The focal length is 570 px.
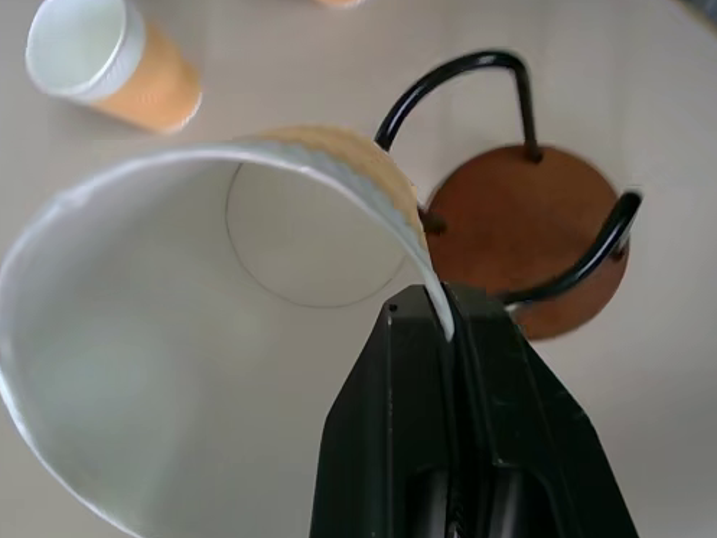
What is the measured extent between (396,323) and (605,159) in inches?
9.72

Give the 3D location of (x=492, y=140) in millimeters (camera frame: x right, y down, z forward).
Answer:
(72, -70, 304)

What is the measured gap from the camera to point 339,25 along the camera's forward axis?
13.60 inches

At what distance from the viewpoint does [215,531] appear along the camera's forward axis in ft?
0.281

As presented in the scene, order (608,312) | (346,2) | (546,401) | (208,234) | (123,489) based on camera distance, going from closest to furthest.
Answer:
1. (546,401)
2. (123,489)
3. (208,234)
4. (608,312)
5. (346,2)

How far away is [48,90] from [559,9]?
28.9cm

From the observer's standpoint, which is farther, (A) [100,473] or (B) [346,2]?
(B) [346,2]

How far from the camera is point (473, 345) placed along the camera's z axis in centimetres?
7.1

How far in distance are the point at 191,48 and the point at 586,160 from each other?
0.265m

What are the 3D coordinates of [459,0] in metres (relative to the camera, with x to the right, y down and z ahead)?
(0.058, -0.154, 0.320)

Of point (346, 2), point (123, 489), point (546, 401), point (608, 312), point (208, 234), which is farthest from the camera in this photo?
point (346, 2)

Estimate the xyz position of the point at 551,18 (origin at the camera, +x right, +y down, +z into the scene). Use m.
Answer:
(0.105, -0.136, 0.301)

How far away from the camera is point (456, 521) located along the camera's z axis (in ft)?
0.228

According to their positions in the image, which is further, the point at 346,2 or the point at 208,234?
the point at 346,2

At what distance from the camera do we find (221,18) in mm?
375

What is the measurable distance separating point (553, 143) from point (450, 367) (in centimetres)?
25.2

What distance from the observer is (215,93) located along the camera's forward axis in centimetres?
37.1

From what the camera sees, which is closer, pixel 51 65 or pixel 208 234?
pixel 208 234

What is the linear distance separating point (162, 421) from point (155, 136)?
12.89 inches

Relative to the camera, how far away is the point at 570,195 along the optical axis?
28.4 centimetres

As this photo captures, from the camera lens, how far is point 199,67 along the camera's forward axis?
0.376 meters

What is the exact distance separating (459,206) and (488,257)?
0.104 ft

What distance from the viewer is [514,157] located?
0.298 metres
